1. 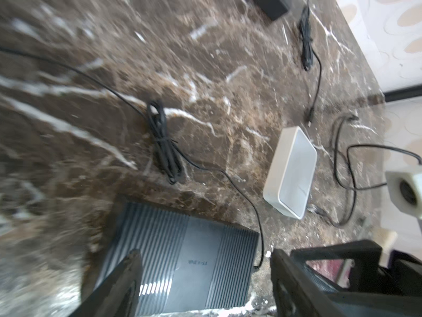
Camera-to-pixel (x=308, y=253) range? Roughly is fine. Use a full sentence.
The camera depth at pixel (x=308, y=253) is 18cm.
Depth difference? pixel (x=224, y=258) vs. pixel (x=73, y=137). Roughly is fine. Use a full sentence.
The range offset of pixel (x=224, y=258) beyond pixel (x=73, y=137) is 5cm.
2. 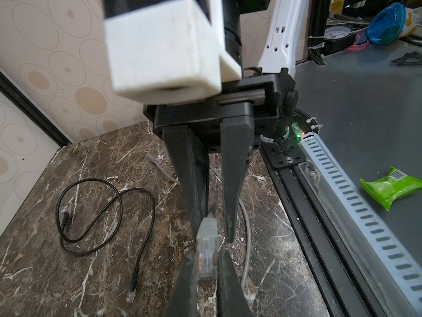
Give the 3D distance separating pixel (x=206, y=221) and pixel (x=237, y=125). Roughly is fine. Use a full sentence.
The distance from pixel (x=206, y=221) to pixel (x=237, y=125) is 6cm.
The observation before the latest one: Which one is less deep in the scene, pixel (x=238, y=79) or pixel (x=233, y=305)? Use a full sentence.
Depth-wise, of pixel (x=238, y=79) and pixel (x=233, y=305), the nearer is pixel (x=233, y=305).
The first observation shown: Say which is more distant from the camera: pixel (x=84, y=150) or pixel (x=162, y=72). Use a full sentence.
Comparing how far pixel (x=84, y=150) and pixel (x=162, y=72) are from the camera, the farther is pixel (x=162, y=72).
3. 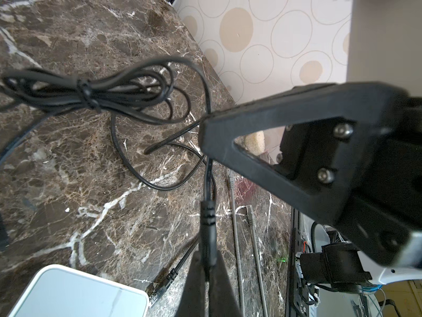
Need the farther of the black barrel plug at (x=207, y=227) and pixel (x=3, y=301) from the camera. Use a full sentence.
In terms of distance to the camera, between the black barrel plug at (x=207, y=227) and pixel (x=3, y=301) the larger belongs to pixel (x=3, y=301).
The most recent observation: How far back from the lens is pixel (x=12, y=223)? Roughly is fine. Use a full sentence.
The camera depth at pixel (x=12, y=223) is 15cm.
